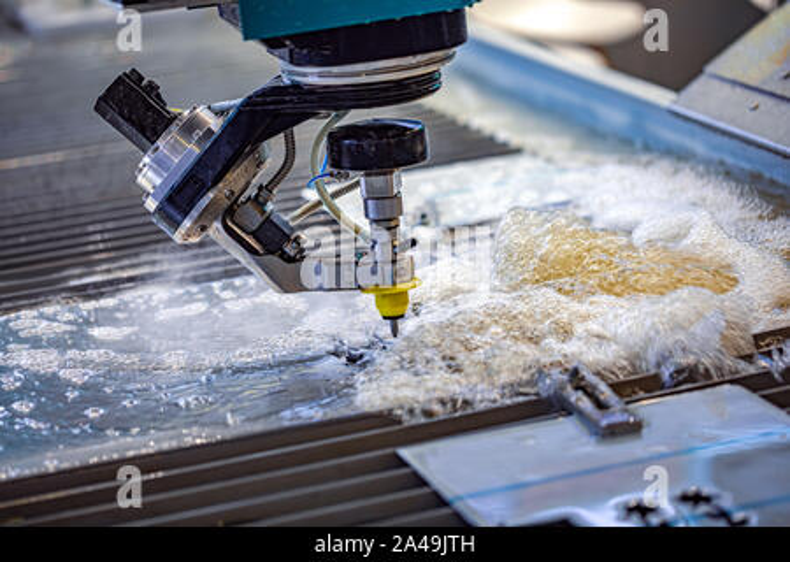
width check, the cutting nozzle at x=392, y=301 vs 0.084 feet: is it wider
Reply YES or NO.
YES.

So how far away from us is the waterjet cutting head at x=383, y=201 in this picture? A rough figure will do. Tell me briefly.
Estimated at 4 feet.

